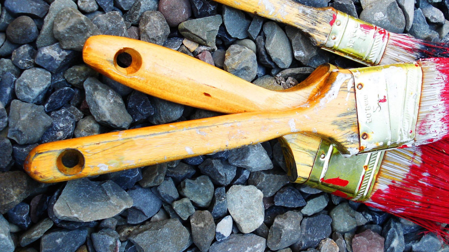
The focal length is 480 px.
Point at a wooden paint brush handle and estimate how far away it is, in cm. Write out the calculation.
Position in the image: (190, 77)
Endpoints: (83, 54), (306, 100)
Span in the image = sqrt((306 - 83)^2 + (100 - 54)^2) = 228 px
True span ≈ 13.0 cm
Depth = focal length * true span / span in the image = 480 * 13.0 / 228 = 27.4 cm
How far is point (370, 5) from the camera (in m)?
0.35
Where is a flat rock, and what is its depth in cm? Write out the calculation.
Position in the image: (91, 200)
Endpoints: (55, 203), (131, 197)
Span in the image = sqrt((131 - 55)^2 + (203 - 197)^2) = 76 px
True span ≈ 4.3 cm
Depth = focal length * true span / span in the image = 480 * 4.3 / 76 = 27.2 cm
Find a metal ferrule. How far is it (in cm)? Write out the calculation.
Position in the image: (387, 105)
Endpoints: (380, 149), (393, 64)
Span in the image = sqrt((393 - 380)^2 + (149 - 64)^2) = 86 px
True span ≈ 5.3 cm
Depth = focal length * true span / span in the image = 480 * 5.3 / 86 = 29.6 cm
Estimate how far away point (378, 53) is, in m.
0.32
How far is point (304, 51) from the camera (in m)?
0.33
